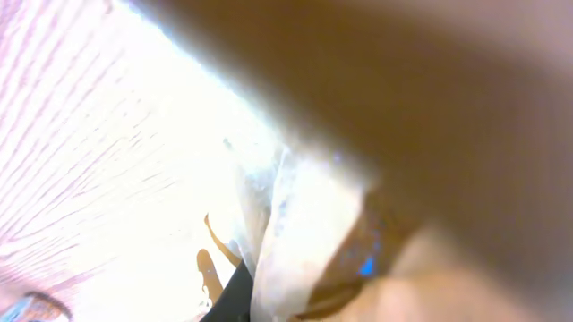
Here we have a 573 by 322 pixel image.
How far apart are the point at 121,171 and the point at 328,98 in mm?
173

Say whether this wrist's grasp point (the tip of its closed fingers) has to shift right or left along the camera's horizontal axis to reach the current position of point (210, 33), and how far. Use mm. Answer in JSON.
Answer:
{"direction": "left", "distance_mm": 41}

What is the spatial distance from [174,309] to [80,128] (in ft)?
0.733

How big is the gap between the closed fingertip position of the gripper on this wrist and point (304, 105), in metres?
0.111

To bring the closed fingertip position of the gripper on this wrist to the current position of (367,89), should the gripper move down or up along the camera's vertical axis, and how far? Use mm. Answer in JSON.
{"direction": "up", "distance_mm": 75}

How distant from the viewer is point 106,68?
18.6 centimetres

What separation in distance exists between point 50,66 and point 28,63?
16 millimetres

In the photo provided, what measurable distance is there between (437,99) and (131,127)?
20.0 cm

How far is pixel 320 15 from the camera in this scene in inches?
5.89

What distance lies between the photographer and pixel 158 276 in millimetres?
299

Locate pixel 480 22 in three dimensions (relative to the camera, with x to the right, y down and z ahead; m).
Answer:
(0.093, -0.065, 0.137)

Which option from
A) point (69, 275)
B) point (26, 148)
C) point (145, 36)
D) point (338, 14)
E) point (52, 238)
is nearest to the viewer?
point (338, 14)

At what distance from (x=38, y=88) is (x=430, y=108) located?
0.857ft

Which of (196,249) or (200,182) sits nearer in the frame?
(200,182)

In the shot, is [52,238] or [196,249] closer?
[196,249]

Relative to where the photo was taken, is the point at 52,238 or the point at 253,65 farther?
the point at 52,238

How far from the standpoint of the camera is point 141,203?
246 millimetres

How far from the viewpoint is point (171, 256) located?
277 mm

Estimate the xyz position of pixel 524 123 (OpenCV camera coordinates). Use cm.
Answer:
(13.1, -2.0, 15.7)

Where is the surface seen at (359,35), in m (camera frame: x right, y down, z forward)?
(0.039, -0.065, 0.150)

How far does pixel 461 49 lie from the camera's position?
14.4 centimetres

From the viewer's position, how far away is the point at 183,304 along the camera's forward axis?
317 millimetres

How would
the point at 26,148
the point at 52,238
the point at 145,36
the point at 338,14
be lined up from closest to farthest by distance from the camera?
the point at 338,14 → the point at 145,36 → the point at 26,148 → the point at 52,238

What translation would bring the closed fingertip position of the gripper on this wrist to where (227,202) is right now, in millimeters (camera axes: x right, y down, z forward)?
(-44, -1, 132)

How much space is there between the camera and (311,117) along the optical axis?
183 mm

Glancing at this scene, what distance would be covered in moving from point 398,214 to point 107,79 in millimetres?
214

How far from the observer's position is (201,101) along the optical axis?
0.612 feet
